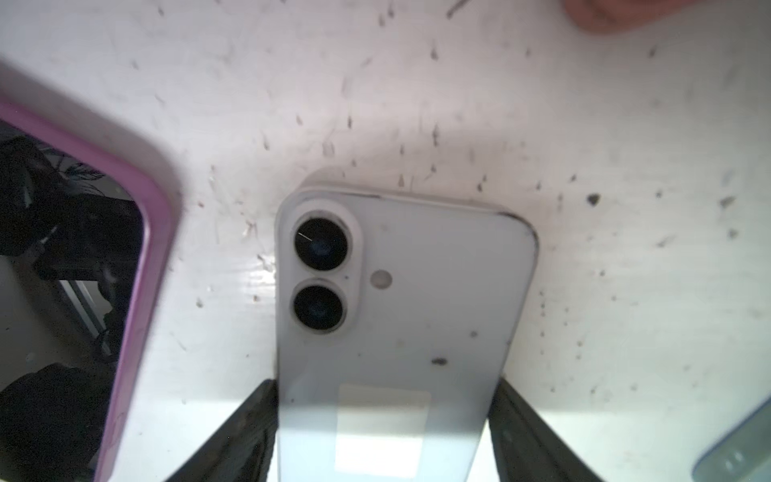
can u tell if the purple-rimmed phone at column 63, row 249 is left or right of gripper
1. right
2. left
2. left
